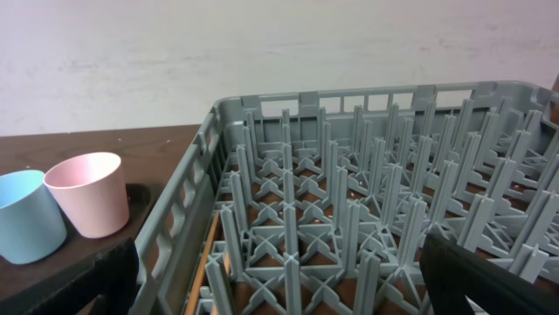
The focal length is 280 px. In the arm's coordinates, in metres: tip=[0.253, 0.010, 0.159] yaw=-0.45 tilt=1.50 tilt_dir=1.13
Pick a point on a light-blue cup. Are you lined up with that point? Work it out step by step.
Light-blue cup: pixel (31, 223)
Where the gripper would land if lowered straight down: below the picture
Error right in the picture: about -0.269 m
Error up in the picture: about 0.154 m
Picture right, in the arm's axes = (cos(yaw), sin(yaw)) = (cos(-0.45), sin(-0.45)) = (0.900, -0.435)
Picture up, in the arm's axes = (-sin(yaw), cos(yaw)) = (0.435, 0.900)
Move = error right * picture right + error up * picture up = -0.269 * (0.900, -0.435) + 0.154 * (0.435, 0.900) = (-0.175, 0.256) m
Target = tip + move = (0.253, 0.010) + (-0.175, 0.256) = (0.078, 0.266) m
Length of the move = sqrt((-0.175)^2 + 0.256^2) = 0.310 m
Lined up (within 0.02 m)? 0.310 >= 0.02, so no
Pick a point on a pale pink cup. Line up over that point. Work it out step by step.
Pale pink cup: pixel (98, 185)
Where the gripper would land if lowered straight down: below the picture
Error right in the picture: about -0.200 m
Error up in the picture: about 0.180 m
Picture right, in the arm's axes = (cos(yaw), sin(yaw)) = (cos(-0.45), sin(-0.45)) = (0.900, -0.435)
Picture up, in the arm's axes = (-sin(yaw), cos(yaw)) = (0.435, 0.900)
Move = error right * picture right + error up * picture up = -0.200 * (0.900, -0.435) + 0.180 * (0.435, 0.900) = (-0.102, 0.249) m
Target = tip + move = (0.253, 0.010) + (-0.102, 0.249) = (0.151, 0.259) m
Length of the move = sqrt((-0.102)^2 + 0.249^2) = 0.269 m
Lined up to begin with (within 0.02 m)? 0.269 >= 0.02, so no
